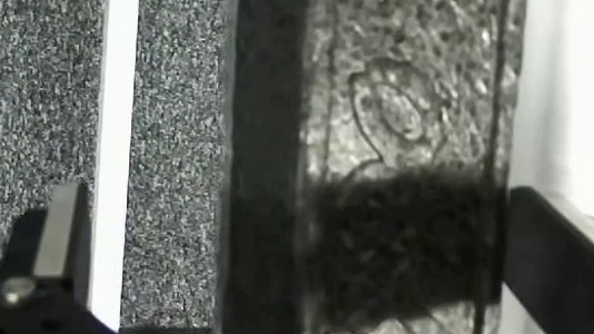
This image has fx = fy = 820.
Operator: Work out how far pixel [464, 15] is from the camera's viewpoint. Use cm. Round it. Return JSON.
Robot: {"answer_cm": 16}
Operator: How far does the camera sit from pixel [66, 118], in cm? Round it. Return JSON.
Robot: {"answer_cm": 84}
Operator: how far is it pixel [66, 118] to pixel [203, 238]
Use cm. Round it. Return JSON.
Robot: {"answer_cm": 21}
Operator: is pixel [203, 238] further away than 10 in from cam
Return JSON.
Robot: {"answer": true}
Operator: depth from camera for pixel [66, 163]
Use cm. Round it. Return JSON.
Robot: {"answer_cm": 85}
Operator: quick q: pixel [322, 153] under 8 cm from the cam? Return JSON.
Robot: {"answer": false}
